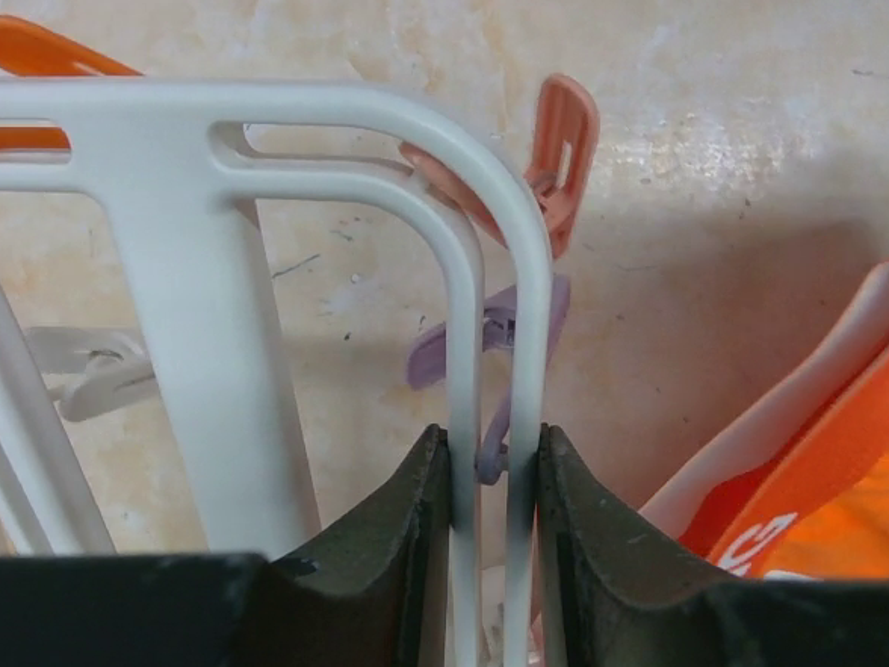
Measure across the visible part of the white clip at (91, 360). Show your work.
Real size ≈ 2.5 cm
Endpoints: (81, 328), (108, 412)
Apparent size = √((108 - 81)² + (412 - 328)²) = 88 px
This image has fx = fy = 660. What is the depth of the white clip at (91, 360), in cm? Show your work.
Depth = focal length × real size / apparent size = 660 × 2.5 / 88 = 18.8 cm
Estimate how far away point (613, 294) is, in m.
0.274
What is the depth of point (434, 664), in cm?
11.7
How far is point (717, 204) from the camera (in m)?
0.267
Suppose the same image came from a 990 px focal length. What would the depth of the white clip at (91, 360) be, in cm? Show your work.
Depth = focal length × real size / apparent size = 990 × 2.5 / 88 = 28.1 cm
